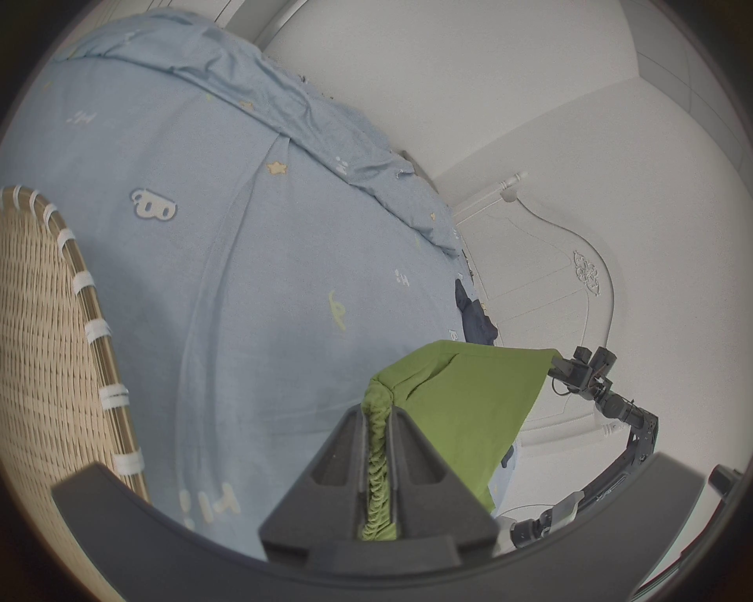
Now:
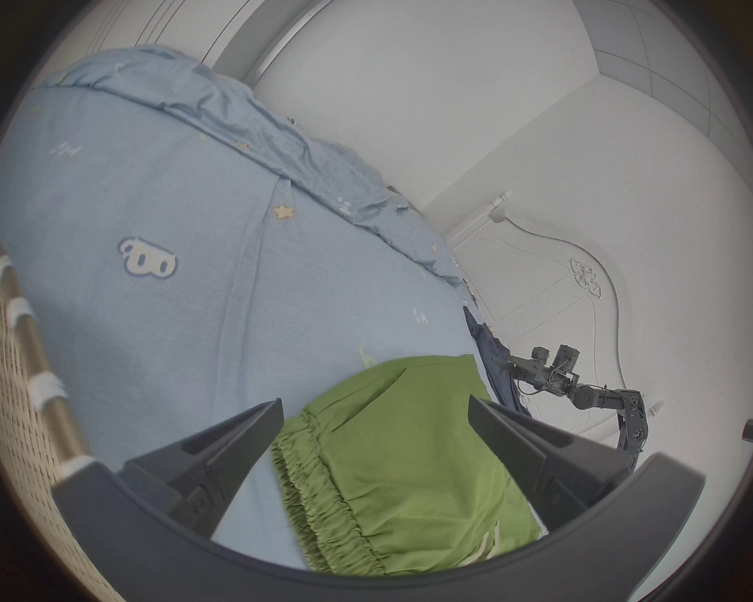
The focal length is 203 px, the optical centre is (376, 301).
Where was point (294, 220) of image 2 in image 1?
[286, 176]
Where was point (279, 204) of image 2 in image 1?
[274, 161]
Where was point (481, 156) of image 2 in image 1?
[502, 132]
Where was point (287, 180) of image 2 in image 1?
[286, 138]
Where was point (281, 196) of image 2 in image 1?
[276, 153]
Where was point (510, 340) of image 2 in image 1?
[500, 320]
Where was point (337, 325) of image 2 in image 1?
[310, 271]
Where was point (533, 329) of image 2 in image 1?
[525, 313]
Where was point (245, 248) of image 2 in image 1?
[235, 199]
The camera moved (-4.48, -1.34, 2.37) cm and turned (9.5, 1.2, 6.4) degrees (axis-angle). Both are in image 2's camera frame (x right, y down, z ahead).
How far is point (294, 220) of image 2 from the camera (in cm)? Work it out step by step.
Same point in image 1: (286, 176)
Lens distortion: too large to triangulate
Estimated depth ≈ 26.7 cm
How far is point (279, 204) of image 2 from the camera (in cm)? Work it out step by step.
Same point in image 1: (274, 161)
Lens distortion: too large to triangulate
Estimated depth ≈ 26.0 cm
